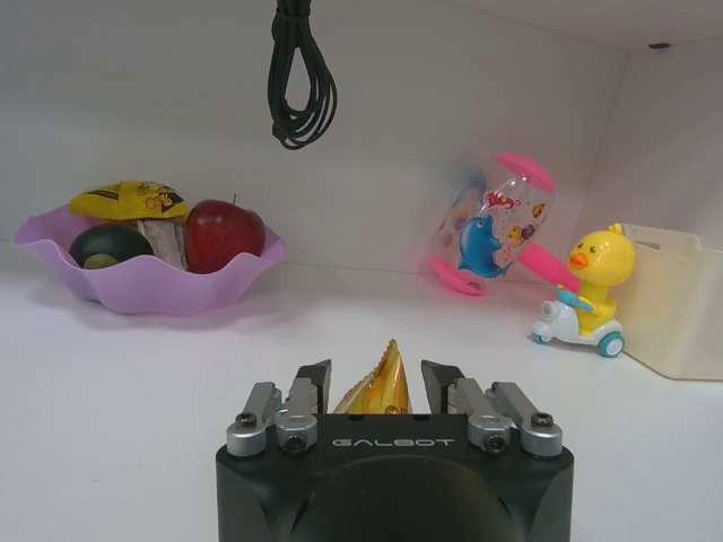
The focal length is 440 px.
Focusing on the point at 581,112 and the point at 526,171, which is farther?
the point at 581,112

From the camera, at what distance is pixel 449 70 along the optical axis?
1.755 ft

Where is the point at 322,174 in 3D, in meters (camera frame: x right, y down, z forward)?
(-0.040, -0.124, 0.541)

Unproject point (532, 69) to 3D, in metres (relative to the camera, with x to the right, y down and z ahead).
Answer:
(0.227, -0.264, 0.560)

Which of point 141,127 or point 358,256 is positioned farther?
point 358,256

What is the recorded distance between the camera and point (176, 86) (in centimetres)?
47.6

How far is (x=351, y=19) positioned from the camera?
1.601 feet

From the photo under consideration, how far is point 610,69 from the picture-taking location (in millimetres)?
585

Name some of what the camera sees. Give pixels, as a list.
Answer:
- shiny gold packet (384, 390)

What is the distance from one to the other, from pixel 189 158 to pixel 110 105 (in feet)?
0.308

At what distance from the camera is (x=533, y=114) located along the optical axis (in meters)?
0.581

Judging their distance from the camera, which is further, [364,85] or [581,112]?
[581,112]

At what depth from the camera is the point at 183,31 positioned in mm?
457

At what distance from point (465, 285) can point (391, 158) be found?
0.601 feet

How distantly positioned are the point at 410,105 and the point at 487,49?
11.7cm

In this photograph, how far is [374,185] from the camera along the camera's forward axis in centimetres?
56.1

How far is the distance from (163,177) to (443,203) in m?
0.349

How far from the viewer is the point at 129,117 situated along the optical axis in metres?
0.475
